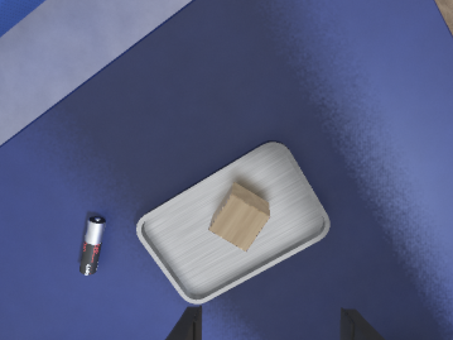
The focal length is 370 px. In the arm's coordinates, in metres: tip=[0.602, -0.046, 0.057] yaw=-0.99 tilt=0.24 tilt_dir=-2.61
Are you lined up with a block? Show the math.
Block: at (240, 216)
Spot straight below the gripper: (265, 220)
Gap right in the image ≈ -0.019 m
Gap up in the image ≈ 0.003 m
Image right, in the arm's axes = (cos(yaw), sin(yaw)) = (cos(-0.99), sin(-0.99)) = (0.549, -0.836)
Image up, in the arm's axes = (-sin(yaw), cos(yaw)) = (0.836, 0.549)
Move = gap right · image right + gap up · image up = -0.019 · (0.549, -0.836) + 0.003 · (0.836, 0.549) = (-0.008, 0.018) m
New position = tip + move = (0.602, -0.046) + (-0.008, 0.018) = (0.594, -0.028) m
Length of the move = √((-0.008)² + 0.018²) = 0.01970 m
Lined up (within 0.02 m)? 0.01970 < 0.02, so yes
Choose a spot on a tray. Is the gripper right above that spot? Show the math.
Tray: at (212, 257)
Spot straight below the gripper: (265, 220)
Gap right in the image ≈ -0.045 m
Gap up in the image ≈ -0.049 m
Image right, in the arm's axes = (cos(yaw), sin(yaw)) = (cos(-0.99), sin(-0.99)) = (0.549, -0.836)
Image up, in the arm's axes = (-sin(yaw), cos(yaw)) = (0.836, 0.549)
Move = gap right · image right + gap up · image up = -0.045 · (0.549, -0.836) + (-0.049) · (0.836, 0.549) = (-0.066, 0.011) m
New position = tip + move = (0.602, -0.046) + (-0.066, 0.011) = (0.536, -0.035) m
Length of the move = √((-0.066)² + 0.011²) = 0.067 m
Lined up (within 0.02 m)? 0.067 ≥ 0.02, so no
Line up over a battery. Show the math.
Battery: at (92, 245)
Spot straight below the gripper: (265, 220)
Gap right in the image ≈ -0.146 m
Gap up in the image ≈ -0.035 m
Image right, in the arm's axes = (cos(yaw), sin(yaw)) = (cos(-0.99), sin(-0.99)) = (0.549, -0.836)
Image up, in the arm's axes = (-sin(yaw), cos(yaw)) = (0.836, 0.549)
Move = gap right · image right + gap up · image up = -0.146 · (0.549, -0.836) + (-0.035) · (0.836, 0.549) = (-0.109, 0.103) m
New position = tip + move = (0.602, -0.046) + (-0.109, 0.103) = (0.493, 0.057) m
Length of the move = √((-0.109)² + 0.103²) = 0.150 m
Already lined up (within 0.02 m)? 0.150 ≥ 0.02, so no
